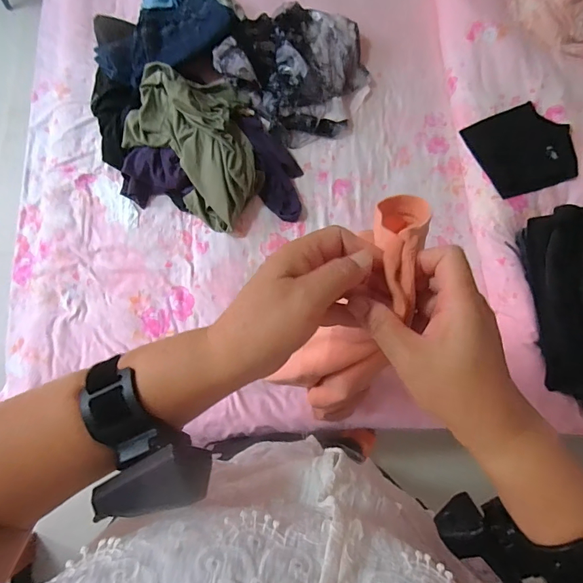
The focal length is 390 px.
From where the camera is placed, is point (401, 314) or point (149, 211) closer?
point (401, 314)

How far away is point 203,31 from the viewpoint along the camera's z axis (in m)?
0.891

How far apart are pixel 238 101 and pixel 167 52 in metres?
0.196

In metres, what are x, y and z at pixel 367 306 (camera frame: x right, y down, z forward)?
(0.050, 0.010, 0.257)

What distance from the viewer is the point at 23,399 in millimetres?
234

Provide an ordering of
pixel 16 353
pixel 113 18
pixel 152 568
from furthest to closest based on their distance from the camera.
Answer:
pixel 113 18 → pixel 16 353 → pixel 152 568

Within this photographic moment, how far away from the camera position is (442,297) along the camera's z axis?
0.240 metres

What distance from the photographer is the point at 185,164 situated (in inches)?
32.01

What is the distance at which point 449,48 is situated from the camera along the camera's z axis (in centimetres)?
99.1

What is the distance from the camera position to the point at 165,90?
2.639ft

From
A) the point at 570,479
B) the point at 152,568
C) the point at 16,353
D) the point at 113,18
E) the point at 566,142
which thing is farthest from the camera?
the point at 113,18

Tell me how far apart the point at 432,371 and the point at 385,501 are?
0.124 meters

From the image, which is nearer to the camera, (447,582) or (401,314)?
(447,582)

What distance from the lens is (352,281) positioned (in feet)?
0.791

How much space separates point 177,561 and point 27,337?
779mm

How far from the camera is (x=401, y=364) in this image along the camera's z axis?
9.34 inches

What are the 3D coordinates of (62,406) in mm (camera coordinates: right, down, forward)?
(-135, 68, 229)

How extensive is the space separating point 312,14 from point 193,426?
38.80 inches

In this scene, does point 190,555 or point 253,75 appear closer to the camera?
point 190,555

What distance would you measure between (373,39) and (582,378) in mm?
943

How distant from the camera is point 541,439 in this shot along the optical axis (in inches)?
8.75

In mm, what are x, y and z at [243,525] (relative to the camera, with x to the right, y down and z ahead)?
(-24, 118, 195)

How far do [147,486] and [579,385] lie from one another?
0.710 meters
